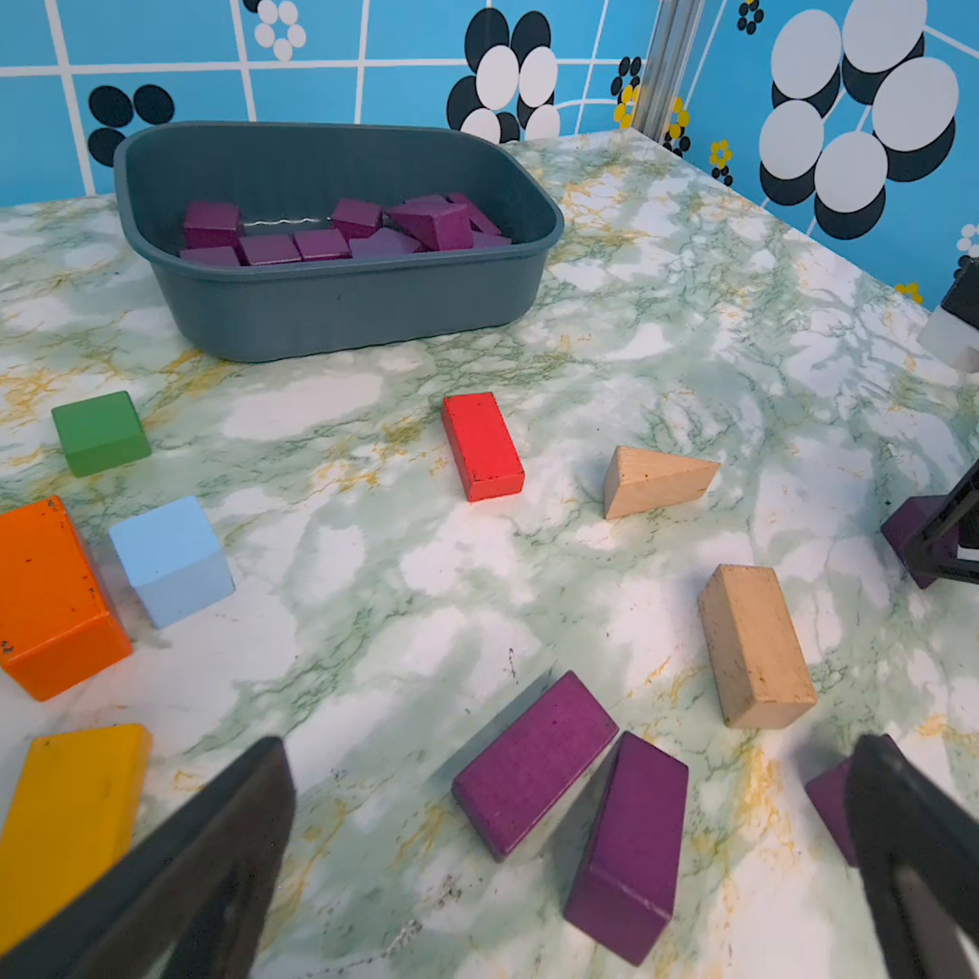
What left-right shift would put the TCP in line with the storage bin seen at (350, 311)?
117 millimeters left or so.
The storage bin: still ahead of the fingertips after they advance 600 millimeters in the direction they face?
no
Tell me the distance from the viewpoint to the yellow block.
The depth is 165 millimeters.
Which way, and how far, should the hand shift sideways to be centered on the purple wedge?
From here, 202 millimeters right.
